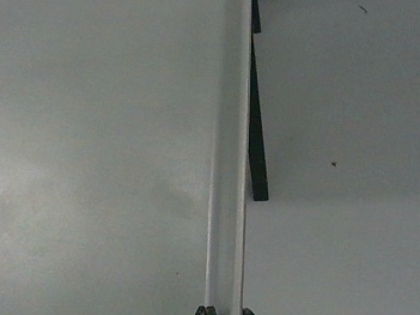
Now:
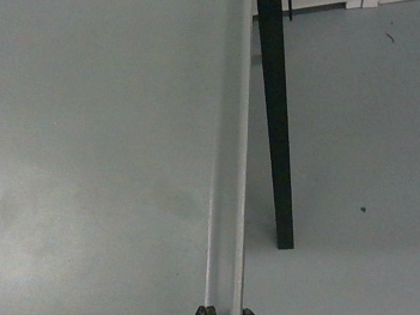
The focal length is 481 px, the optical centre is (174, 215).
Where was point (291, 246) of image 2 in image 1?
[265, 197]
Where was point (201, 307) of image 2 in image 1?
on the gripper
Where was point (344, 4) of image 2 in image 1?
out of view
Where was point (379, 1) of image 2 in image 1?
out of view
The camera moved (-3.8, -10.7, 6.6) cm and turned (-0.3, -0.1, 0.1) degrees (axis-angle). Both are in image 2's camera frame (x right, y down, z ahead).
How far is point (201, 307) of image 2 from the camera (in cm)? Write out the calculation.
Same point in image 1: it moves with the camera, so can't triangulate
Depth by eye: about 9.3 cm
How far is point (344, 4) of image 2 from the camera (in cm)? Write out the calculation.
Same point in image 1: out of view, so can't triangulate
Depth by eye: about 127.7 cm
